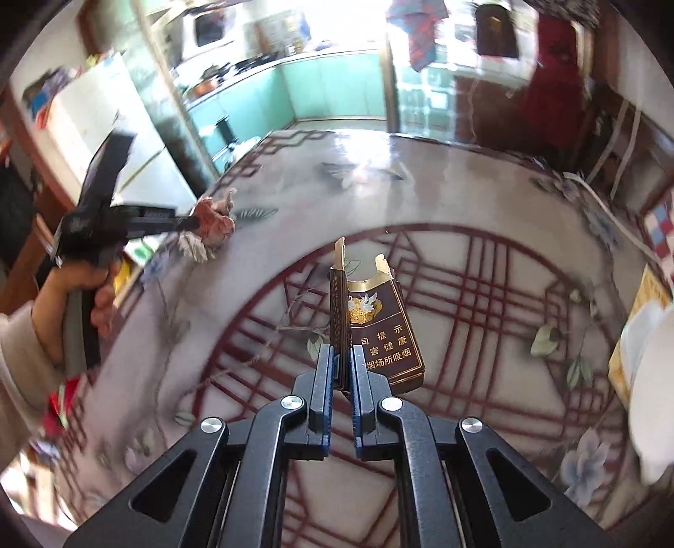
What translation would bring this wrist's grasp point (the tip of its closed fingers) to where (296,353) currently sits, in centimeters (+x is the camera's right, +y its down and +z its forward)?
(-3.4, 1.8, 7.2)

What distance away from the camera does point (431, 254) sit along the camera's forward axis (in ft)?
0.76

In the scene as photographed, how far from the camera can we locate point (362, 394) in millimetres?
86

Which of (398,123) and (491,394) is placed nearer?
(491,394)

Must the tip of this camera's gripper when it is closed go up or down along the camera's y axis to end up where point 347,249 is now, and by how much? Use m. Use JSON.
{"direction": "up", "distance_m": 0.071}

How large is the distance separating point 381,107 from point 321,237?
2.35 m

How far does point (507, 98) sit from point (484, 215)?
66.4cm

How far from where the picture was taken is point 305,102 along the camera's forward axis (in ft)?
7.09

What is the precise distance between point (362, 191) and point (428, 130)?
2.462 feet

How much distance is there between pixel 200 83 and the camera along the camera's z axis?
4.318 feet

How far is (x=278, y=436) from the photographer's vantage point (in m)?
0.06

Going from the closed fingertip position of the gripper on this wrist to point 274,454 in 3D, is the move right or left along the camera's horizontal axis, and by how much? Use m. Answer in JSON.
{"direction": "left", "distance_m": 0.018}

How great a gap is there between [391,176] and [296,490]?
34.5 centimetres

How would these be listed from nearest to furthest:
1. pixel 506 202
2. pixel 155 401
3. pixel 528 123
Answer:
pixel 155 401 → pixel 506 202 → pixel 528 123

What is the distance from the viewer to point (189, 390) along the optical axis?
19.5cm

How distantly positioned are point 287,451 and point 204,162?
72.14 inches

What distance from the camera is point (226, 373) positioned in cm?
20.0

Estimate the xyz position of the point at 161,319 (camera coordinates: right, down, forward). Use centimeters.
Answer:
(-20.2, 3.9, 24.6)

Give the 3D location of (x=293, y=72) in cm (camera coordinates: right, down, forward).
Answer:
(-43.2, -207.0, 187.7)

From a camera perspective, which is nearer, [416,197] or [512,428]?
[512,428]

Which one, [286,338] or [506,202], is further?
[506,202]

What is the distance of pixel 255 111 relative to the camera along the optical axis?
1859 mm

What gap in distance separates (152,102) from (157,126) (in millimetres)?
223

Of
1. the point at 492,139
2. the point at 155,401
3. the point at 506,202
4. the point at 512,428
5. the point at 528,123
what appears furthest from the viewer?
the point at 492,139

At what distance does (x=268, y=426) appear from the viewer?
68 millimetres

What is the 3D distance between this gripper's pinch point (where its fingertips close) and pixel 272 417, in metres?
0.06

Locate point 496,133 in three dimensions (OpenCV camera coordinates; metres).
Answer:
(0.522, -0.499, 0.628)
